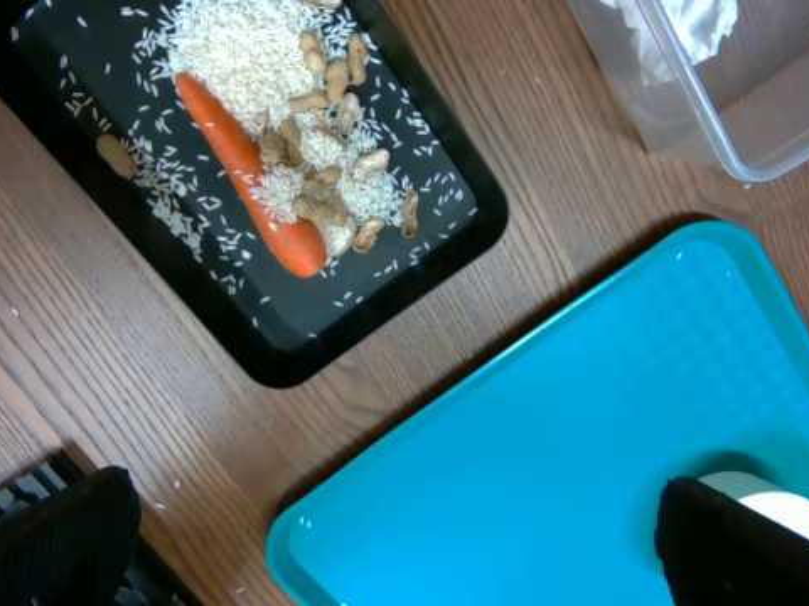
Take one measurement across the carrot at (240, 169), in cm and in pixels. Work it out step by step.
Actual size ≈ 13.4 cm
Endpoints: (175, 82), (317, 271)
Size in pixels = sqrt((317 - 175)^2 + (271 - 82)^2) = 236 px
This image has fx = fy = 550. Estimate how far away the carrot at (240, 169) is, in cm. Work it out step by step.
Distance from the camera = focal length * actual size / size in pixels = 550 * 13.4 / 236 = 31.2 cm
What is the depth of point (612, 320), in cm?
38.2
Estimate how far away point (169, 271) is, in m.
0.333
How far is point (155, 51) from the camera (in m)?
0.311
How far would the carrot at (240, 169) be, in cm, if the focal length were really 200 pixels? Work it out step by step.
Distance from the camera = focal length * actual size / size in pixels = 200 * 13.4 / 236 = 11.4 cm
